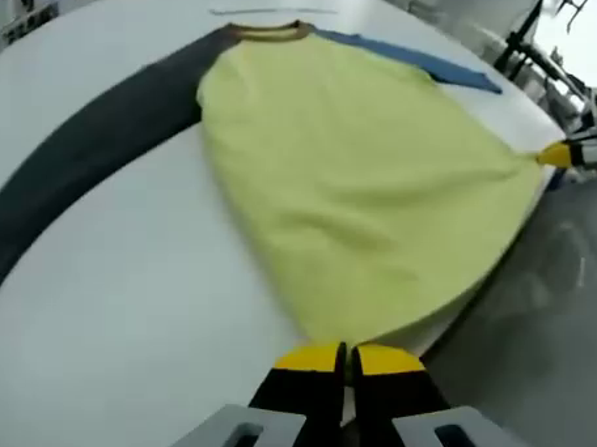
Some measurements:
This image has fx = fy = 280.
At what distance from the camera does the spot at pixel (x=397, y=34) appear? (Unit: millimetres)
492 millimetres

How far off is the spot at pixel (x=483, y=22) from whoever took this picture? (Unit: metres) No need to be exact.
2.88 metres

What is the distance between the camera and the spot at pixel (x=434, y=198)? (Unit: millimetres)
183 millimetres

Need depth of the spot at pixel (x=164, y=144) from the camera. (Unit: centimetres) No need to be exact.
20 centimetres

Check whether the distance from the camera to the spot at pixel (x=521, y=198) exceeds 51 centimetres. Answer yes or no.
no

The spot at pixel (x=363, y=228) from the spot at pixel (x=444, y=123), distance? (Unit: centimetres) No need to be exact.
22 centimetres

